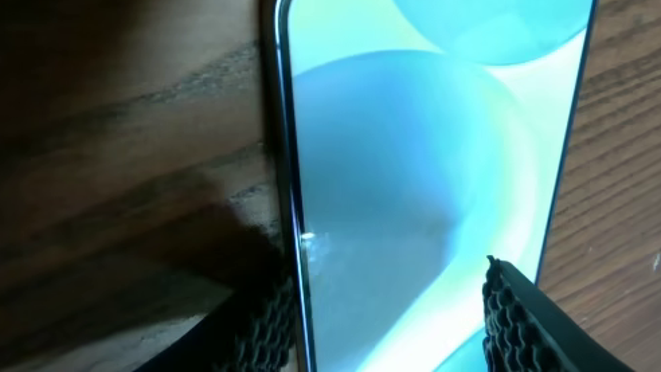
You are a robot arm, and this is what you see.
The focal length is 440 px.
How far is the phone seen at (x=426, y=43) displaced vertically from the end effector's aim, in the end effector frame in cm? Round it.
up: 5
